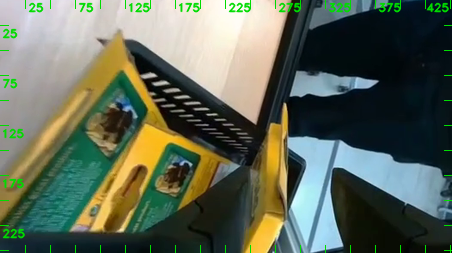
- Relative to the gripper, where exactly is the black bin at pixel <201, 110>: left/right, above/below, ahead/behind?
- left 46mm, up 11mm and forward 59mm
